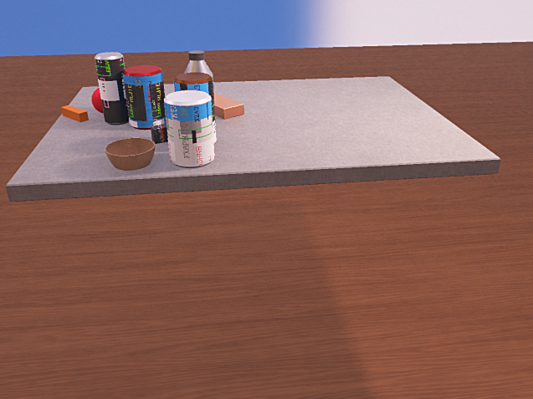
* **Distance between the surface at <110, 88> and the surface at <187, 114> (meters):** 0.277
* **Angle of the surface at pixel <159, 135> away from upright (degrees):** 0
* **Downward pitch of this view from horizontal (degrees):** 28
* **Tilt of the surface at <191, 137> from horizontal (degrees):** 90
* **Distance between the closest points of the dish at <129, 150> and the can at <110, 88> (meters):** 0.160
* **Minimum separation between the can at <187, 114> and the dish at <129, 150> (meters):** 0.022
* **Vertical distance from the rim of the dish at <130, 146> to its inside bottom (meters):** 0.027
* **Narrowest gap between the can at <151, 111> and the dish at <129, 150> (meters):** 0.118
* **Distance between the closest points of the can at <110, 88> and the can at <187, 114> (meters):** 0.204
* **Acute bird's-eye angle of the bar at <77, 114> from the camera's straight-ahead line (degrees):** 50
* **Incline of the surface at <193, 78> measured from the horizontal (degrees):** 2
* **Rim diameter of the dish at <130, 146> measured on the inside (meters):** 0.077
